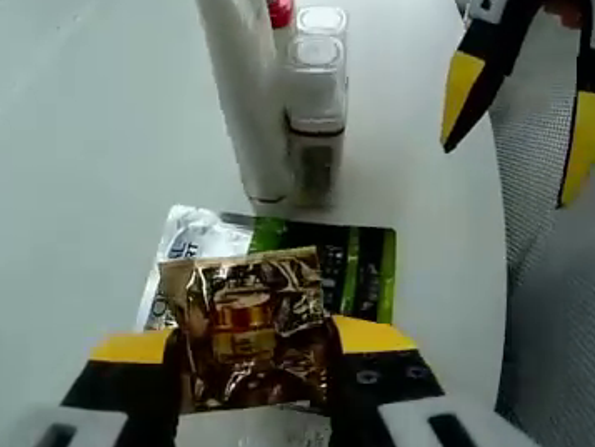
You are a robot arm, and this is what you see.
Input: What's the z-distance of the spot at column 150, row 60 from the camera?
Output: 33.7 centimeters.
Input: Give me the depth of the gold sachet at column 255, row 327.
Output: 12.1 centimeters.
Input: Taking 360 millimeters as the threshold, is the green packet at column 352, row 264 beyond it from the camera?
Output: Nope.
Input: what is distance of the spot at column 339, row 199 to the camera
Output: 24.6 centimeters.
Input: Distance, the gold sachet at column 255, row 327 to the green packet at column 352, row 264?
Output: 11.3 centimeters.
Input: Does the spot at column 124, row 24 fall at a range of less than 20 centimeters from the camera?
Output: Nope.
